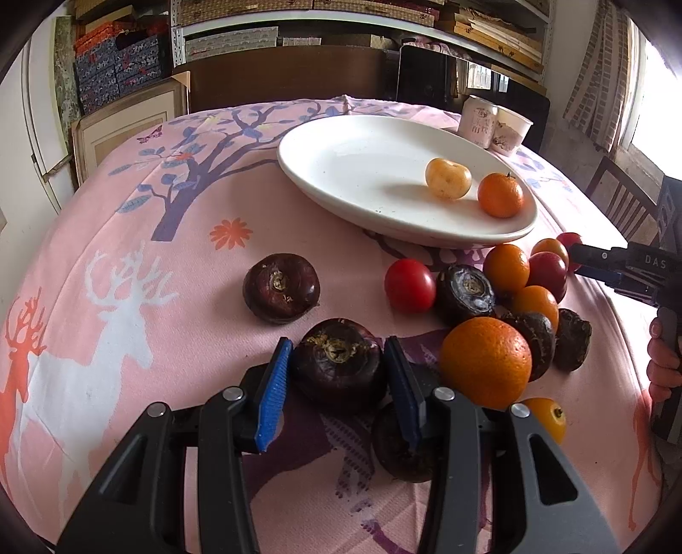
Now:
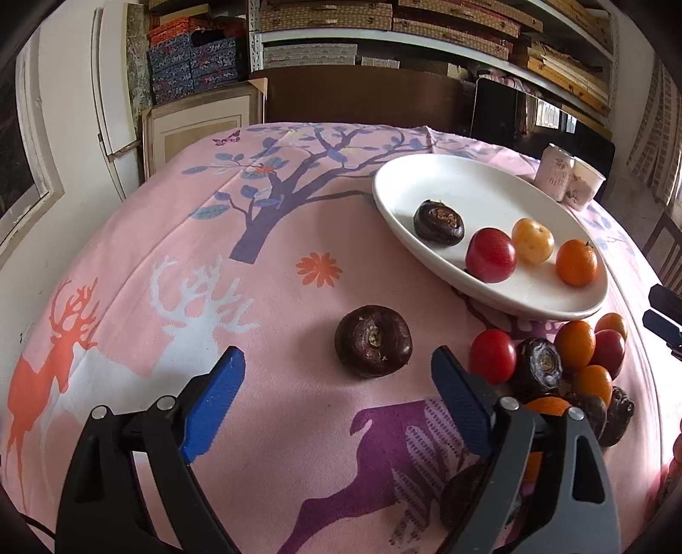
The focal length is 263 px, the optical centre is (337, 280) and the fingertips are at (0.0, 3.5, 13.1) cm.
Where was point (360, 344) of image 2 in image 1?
[265, 289]
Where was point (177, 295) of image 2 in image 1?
[107, 283]
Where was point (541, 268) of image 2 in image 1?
[461, 203]
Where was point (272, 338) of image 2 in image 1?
[190, 302]
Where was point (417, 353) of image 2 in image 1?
[329, 295]
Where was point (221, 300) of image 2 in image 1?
[145, 279]
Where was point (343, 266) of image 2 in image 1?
[253, 227]
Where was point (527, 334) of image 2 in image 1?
[450, 264]
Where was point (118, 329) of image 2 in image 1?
[61, 328]
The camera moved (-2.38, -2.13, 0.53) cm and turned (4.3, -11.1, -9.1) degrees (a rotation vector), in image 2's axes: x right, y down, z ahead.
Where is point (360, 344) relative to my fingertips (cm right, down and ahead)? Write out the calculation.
Same point in image 1: (265, 289)
Lens distortion: small
Without the rotation = (265, 289) rotated by (-4.3, 11.1, 9.1) degrees = (315, 301)
Disparity in x = 315 − 360 = -45 px
Pixels from centre = 315 − 337 = -22 px
Depth = (focal length × move right − pixels from centre × move ahead) ÷ disparity = (263 × (-2.38) − (-22) × 0.53) ÷ (-45) = (-625.94 − (-11.66)) ÷ (-45) = -614.28 ÷ (-45) = 13.7 cm
Right of the camera = (x − centre x) × depth ÷ focal length = (360 − 337) × 13.7 ÷ 263 = 1.2 cm
Down from the camera = (y − centre y) × depth ÷ focal length = (344 − 280) × 13.7 ÷ 263 = 3.3 cm
From the fingertips = (right, down, depth) − fingertips = (1.2, 3.3, 13.7) − (0.0, 3.5, 13.1) = (1.2, -0.2, 0.6) cm
Between the fingers? maybe
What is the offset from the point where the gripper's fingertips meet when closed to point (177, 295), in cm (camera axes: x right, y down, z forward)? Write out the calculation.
Same point in image 1: (107, 283)
Lens distortion: too large to triangulate
Depth by eye ≈ 16.4 cm
Right of the camera ≈ -11.6 cm
Down from the camera ≈ 1.1 cm
From the fingertips = (right, down, depth) − fingertips = (-11.6, 1.1, 16.4) − (0.0, 3.5, 13.1) = (-11.6, -2.4, 3.3) cm
Between the fingers? no
